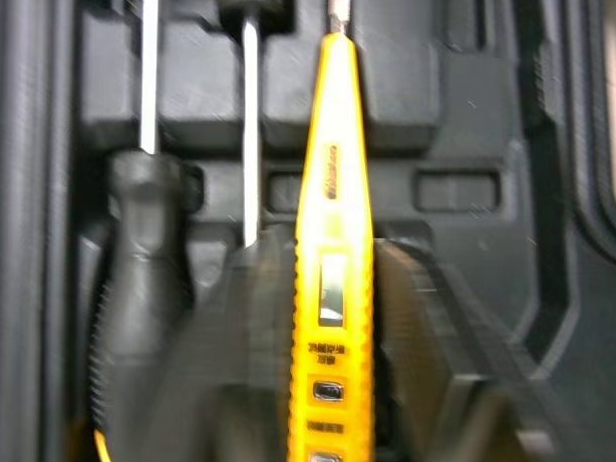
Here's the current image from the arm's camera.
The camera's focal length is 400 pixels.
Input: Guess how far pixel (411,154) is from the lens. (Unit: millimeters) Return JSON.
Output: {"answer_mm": 118}
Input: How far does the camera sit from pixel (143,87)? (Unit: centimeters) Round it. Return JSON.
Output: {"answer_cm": 11}
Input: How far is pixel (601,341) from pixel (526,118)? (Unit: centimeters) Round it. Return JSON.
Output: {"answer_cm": 7}
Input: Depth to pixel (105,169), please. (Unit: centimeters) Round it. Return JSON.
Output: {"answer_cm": 11}
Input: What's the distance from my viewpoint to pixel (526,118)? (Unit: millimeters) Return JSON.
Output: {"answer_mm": 120}
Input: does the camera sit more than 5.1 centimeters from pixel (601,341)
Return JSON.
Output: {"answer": true}
